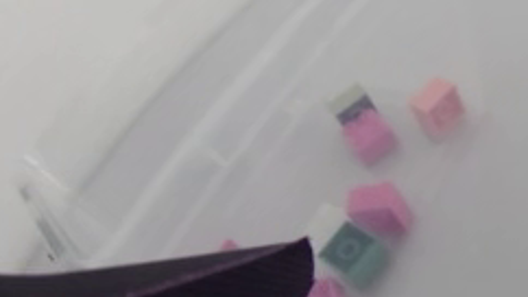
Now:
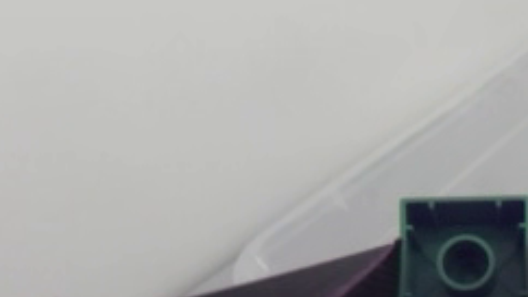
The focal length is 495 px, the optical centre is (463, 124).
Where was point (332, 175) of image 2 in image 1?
[141, 98]
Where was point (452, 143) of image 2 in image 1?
[168, 30]
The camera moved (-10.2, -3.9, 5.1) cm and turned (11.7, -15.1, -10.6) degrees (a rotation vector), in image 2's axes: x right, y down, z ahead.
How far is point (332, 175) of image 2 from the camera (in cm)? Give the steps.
In image 1: (141, 98)
Lens distortion: too large to triangulate
Depth by eye ~ 59.7 cm
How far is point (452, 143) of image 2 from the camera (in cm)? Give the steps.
In image 1: (168, 30)
Lens distortion: too large to triangulate
Depth by eye ~ 29.1 cm
